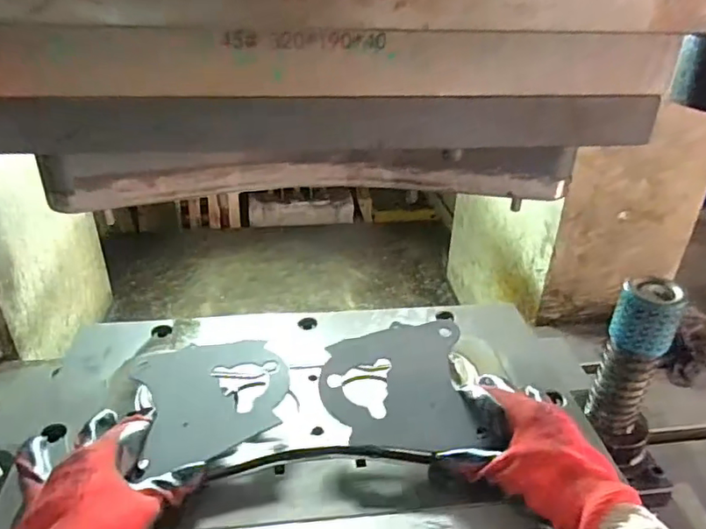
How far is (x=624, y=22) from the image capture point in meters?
0.161

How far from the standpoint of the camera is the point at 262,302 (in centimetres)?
156.1

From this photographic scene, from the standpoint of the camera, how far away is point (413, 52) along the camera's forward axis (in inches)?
9.49

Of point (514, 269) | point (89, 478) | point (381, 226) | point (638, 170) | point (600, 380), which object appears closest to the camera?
point (89, 478)

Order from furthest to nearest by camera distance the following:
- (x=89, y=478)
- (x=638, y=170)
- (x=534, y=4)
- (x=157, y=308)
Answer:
(x=157, y=308) → (x=638, y=170) → (x=89, y=478) → (x=534, y=4)

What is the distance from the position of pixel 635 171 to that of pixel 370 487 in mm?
767

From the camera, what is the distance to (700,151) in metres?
0.940

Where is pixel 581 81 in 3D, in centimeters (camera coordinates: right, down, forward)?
(10.7, -8.6, 26.1)

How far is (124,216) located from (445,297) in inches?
49.16

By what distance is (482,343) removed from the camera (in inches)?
22.51

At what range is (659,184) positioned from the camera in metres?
0.967

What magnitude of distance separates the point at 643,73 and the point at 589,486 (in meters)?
0.252

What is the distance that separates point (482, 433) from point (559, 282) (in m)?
0.659

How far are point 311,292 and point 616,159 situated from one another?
917 millimetres

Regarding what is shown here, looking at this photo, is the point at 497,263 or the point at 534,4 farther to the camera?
the point at 497,263

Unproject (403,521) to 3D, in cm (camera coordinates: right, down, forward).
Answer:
(3.6, 18.4, 39.9)

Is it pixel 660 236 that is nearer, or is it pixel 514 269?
pixel 660 236

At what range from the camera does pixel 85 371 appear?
0.517 metres

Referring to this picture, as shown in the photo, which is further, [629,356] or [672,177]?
[672,177]

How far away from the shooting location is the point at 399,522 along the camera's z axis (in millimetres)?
398

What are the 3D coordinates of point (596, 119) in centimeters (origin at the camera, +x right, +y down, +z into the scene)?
(11.8, -7.0, 27.0)

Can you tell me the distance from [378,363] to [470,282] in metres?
0.967

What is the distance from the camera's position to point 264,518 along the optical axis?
0.398m
